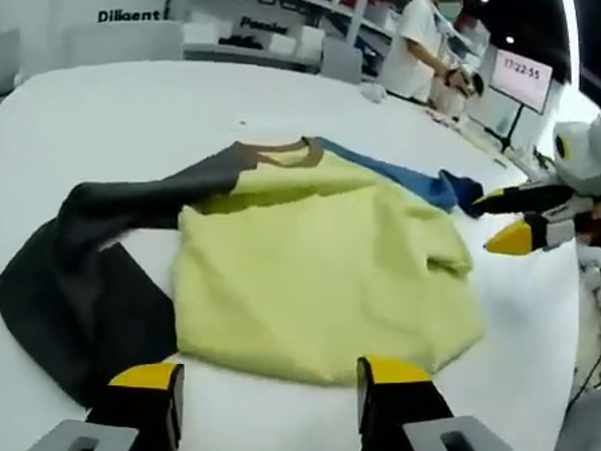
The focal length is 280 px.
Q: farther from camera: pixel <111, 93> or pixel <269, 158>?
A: pixel <111, 93>
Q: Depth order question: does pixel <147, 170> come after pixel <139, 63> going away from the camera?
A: no
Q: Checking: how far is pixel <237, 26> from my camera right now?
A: around 211.2 cm
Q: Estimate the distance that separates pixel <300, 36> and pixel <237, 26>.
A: around 63.2 cm
